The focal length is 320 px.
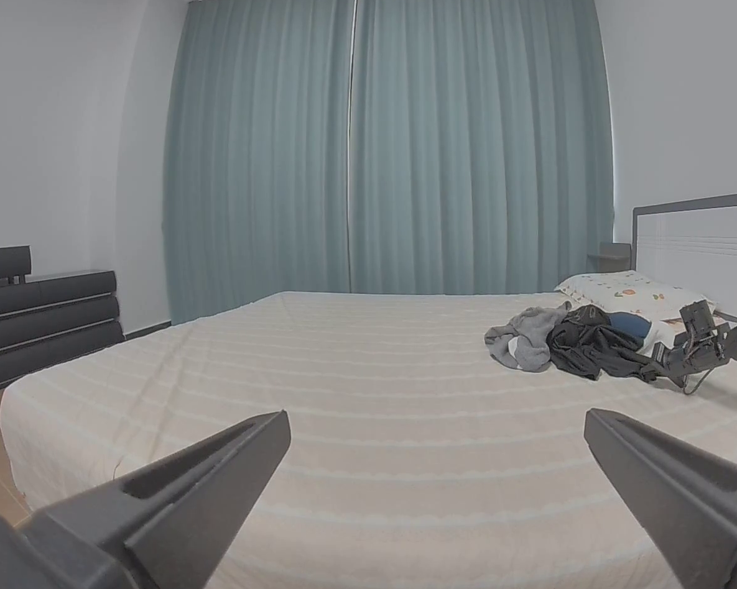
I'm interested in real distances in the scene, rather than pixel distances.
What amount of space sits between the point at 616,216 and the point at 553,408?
171.6 centimetres

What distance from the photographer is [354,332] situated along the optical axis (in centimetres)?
105.7

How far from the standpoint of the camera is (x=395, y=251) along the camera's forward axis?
2.00 meters

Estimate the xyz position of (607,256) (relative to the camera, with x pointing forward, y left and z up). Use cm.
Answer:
(152.9, -137.4, 19.5)

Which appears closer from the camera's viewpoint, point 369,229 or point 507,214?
point 507,214

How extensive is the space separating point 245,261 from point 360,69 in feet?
5.08

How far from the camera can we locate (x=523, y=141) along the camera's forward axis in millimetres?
1665

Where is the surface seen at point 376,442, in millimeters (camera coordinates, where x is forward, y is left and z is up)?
(488, -7, -231)

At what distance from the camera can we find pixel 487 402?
564mm

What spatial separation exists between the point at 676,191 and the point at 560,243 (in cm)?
81.7

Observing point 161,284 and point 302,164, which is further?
point 161,284

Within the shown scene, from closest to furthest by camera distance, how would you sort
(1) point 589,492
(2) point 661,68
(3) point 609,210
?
1. (1) point 589,492
2. (2) point 661,68
3. (3) point 609,210

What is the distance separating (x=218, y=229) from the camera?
233.4 centimetres

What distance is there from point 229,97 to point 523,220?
2.31 metres

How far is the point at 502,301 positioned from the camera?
1445 millimetres

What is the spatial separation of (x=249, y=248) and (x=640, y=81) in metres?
2.66

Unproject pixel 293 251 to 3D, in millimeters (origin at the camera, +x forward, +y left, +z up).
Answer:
(2189, 510, 282)

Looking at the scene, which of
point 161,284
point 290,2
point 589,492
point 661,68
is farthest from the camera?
point 161,284

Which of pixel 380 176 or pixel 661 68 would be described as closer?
pixel 661 68

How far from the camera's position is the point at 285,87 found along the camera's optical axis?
200.1 centimetres

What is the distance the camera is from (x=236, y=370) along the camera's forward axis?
77.1 centimetres

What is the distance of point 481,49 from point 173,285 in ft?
9.55

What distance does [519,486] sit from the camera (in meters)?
0.35
